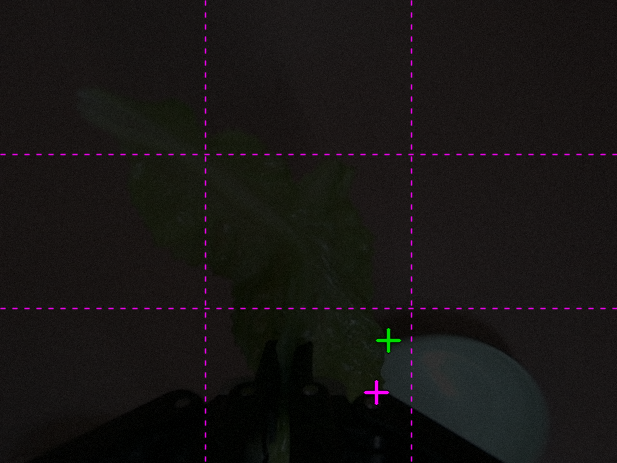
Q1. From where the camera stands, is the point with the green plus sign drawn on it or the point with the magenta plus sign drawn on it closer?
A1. the point with the magenta plus sign drawn on it

